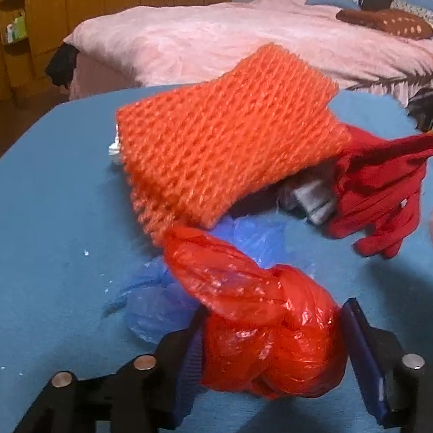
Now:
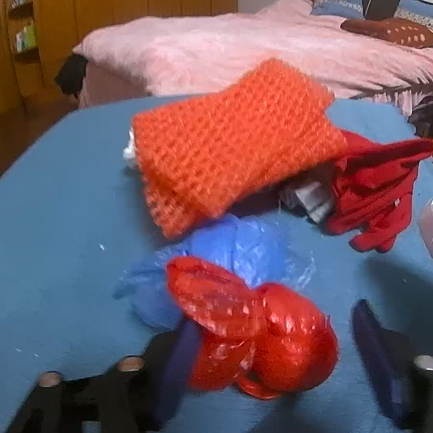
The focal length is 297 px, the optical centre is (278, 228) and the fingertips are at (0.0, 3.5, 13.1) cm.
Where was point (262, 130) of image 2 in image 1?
[259, 126]
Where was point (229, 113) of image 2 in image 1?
[223, 106]
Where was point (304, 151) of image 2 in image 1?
[305, 148]
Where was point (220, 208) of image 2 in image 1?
[214, 217]
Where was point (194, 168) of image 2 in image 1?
[184, 171]
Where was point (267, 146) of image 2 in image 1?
[265, 144]
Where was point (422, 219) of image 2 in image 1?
[432, 222]
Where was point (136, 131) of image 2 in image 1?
[121, 126]
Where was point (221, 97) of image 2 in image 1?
[214, 88]
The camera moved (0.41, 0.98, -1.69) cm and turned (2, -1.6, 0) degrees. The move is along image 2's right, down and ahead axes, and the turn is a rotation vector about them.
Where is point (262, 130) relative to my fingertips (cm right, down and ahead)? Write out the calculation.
Match in image 1: (259, 126)
Lens distortion: small
Corrected for the turn = (259, 126) rotated by (-2, 1.6, 0) degrees = (267, 138)
Parallax in y = 138 - 130 = 8 px, too small to triangulate
Depth: about 19.0 cm
Right of the camera: about -1.1 cm
Down from the camera: about -6.5 cm
Offset = (right, down, depth) - fingertips = (-1.1, -6.5, 19.0) - (0.0, 3.5, 13.1) = (-1.1, -10.0, 5.9) cm
Is that point where the fingertips would close? no
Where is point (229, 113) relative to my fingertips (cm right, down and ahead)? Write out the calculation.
Match in image 1: (223, 106)
Lens distortion: too large to triangulate
Depth: about 18.8 cm
Right of the camera: about -3.3 cm
Down from the camera: about -7.8 cm
Offset = (right, down, depth) - fingertips = (-3.3, -7.8, 18.8) - (0.0, 3.5, 13.1) = (-3.3, -11.3, 5.7) cm
Is that point where the fingertips would close? no
